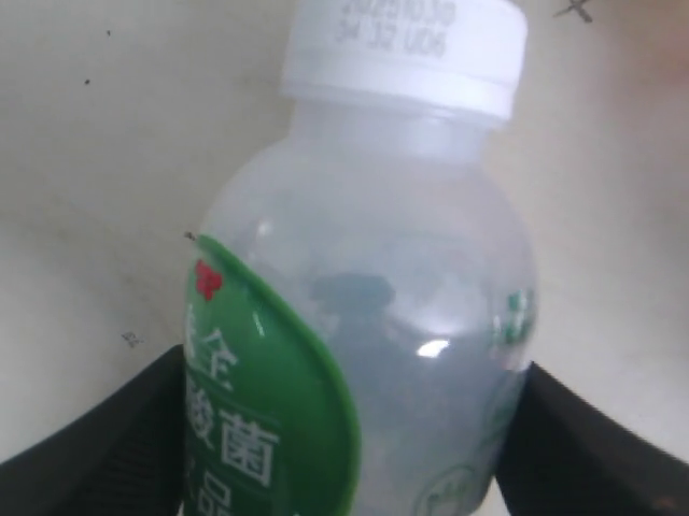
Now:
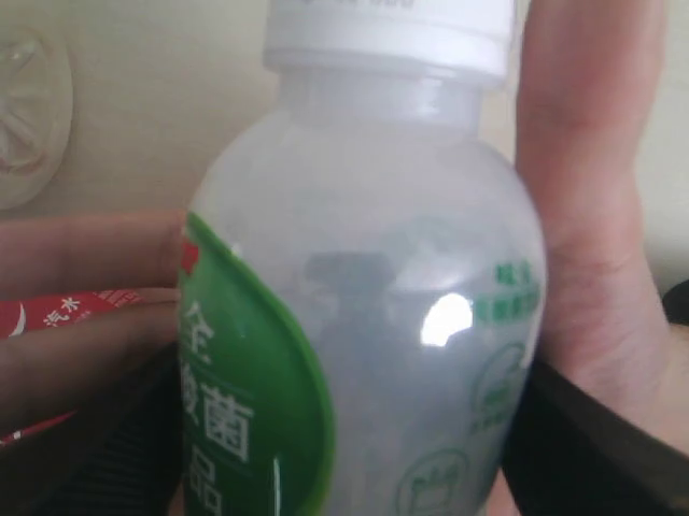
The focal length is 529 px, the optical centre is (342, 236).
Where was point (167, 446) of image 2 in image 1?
on the gripper
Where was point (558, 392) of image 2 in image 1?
on the gripper
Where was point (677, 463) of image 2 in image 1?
on the gripper
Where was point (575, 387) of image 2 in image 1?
on the gripper
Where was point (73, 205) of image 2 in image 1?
out of view
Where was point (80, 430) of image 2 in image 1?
on the gripper
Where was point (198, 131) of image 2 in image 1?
out of view
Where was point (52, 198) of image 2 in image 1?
out of view
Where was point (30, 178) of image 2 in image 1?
out of view
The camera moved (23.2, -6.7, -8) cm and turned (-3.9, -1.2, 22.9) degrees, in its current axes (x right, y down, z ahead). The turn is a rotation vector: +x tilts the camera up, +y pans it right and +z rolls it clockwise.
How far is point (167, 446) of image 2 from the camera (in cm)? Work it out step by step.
Match in image 1: it moves with the camera, so can't triangulate
Depth by eye ≈ 10.2 cm
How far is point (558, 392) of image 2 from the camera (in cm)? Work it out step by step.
Match in image 1: it moves with the camera, so can't triangulate
Depth by eye ≈ 9.5 cm
